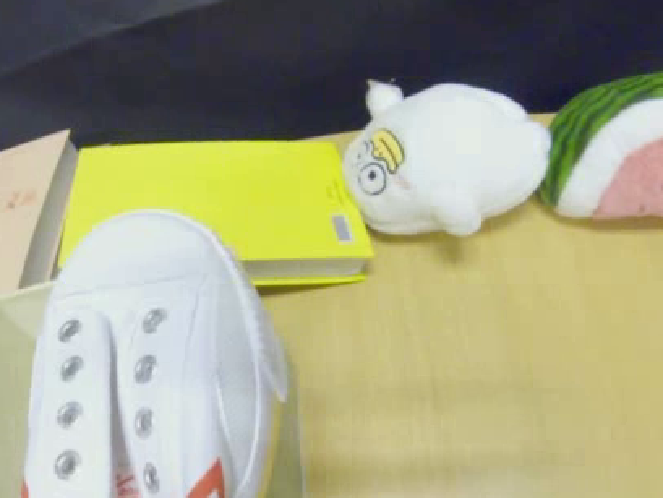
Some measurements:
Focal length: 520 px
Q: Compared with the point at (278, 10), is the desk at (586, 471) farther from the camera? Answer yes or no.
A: No
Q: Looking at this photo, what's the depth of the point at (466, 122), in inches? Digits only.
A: 17.3
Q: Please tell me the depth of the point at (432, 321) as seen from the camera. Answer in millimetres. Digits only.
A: 437
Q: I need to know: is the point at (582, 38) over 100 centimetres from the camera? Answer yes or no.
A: No
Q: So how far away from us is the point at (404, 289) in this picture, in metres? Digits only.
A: 0.463
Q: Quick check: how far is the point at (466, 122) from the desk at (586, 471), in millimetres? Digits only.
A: 334
